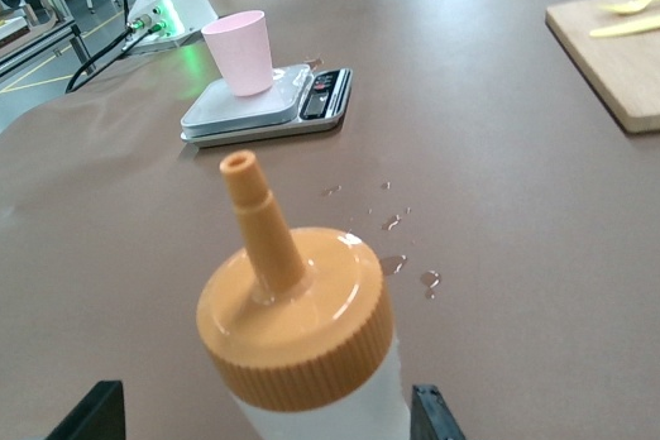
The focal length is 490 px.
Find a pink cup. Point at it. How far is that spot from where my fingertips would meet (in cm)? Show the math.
Where the fingertips would meet: pixel (271, 394), depth ≈ 16.4 cm
Pink cup: pixel (238, 42), depth ≈ 54.8 cm
Forward = object depth - fingertip depth = 54.8 - 16.4 = 38.4 cm
Right of the fingertips ≈ -6.3 cm
Down from the fingertips ≈ -25.5 cm
Total distance = sqrt(forward^2 + right^2 + down^2) = sqrt(38.4^2 + (-6.3)^2 + (-25.5)^2) = 46.5 cm
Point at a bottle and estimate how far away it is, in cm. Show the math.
Position in the image: (296, 315)
Edges: (208, 351), (391, 321)
Size in the image = sqrt((391 - 208)^2 + (351 - 321)^2) = 185 px
Physical size ≈ 4.7 cm
Distance from the camera = focal length * physical size / size in the image = 490 * 4.7 / 185 = 12.4 cm
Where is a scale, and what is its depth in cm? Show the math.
Position in the image: (305, 100)
Edges: (184, 115), (350, 92)
Size in the image = sqrt((350 - 184)^2 + (115 - 92)^2) = 168 px
Physical size ≈ 20.2 cm
Distance from the camera = focal length * physical size / size in the image = 490 * 20.2 / 168 = 58.9 cm
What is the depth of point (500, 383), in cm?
26.5
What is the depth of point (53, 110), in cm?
89.8
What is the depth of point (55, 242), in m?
0.508
